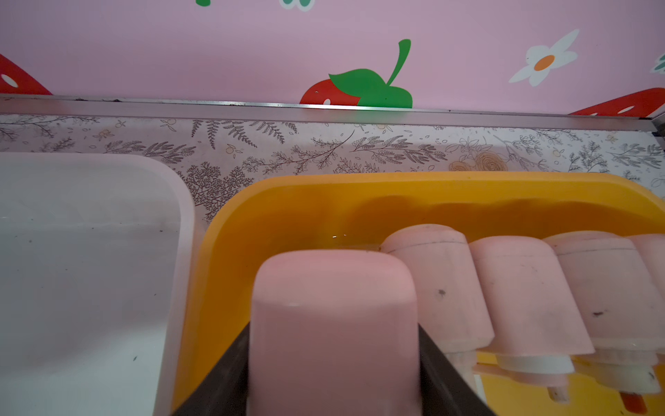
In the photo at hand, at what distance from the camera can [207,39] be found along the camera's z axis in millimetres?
229

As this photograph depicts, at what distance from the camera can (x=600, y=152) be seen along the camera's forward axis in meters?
0.299

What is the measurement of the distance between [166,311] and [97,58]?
0.250 metres

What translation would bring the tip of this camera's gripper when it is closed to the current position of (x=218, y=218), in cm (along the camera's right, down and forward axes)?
(-7.0, -4.2, 5.2)

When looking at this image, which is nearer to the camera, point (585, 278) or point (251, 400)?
point (251, 400)

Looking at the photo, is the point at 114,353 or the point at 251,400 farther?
the point at 114,353

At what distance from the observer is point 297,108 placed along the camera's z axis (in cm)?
29.4

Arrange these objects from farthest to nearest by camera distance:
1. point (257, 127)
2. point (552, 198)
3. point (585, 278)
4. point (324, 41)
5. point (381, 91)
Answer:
point (381, 91), point (257, 127), point (324, 41), point (552, 198), point (585, 278)

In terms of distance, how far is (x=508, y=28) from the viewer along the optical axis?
237mm

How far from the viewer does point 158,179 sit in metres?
0.160

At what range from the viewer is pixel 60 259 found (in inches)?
7.54

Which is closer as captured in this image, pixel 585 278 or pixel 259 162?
pixel 585 278

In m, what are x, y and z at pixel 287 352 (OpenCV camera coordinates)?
(-0.012, 0.040, 0.067)

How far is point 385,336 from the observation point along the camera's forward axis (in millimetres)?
69

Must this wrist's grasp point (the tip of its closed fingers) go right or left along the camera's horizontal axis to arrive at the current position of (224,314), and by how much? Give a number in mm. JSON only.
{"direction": "left", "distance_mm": 67}

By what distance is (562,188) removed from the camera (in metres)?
0.191

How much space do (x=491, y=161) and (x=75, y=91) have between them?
1.612 feet

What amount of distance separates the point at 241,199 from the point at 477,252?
155 mm

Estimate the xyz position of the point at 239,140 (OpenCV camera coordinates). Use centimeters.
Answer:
(-9.6, -6.4, 25.3)

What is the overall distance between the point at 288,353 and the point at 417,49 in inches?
11.36

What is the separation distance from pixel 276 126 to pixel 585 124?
0.431 m

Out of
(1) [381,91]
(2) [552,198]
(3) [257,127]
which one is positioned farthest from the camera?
(1) [381,91]

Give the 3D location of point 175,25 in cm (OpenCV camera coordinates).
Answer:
(-14.3, -15.5, 21.7)

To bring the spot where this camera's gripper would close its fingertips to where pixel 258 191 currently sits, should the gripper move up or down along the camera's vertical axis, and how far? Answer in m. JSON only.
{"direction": "up", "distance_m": 0.059}

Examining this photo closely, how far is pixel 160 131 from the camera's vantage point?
0.816 feet

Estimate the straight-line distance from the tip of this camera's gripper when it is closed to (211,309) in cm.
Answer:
7.8

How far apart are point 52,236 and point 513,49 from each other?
1.571ft
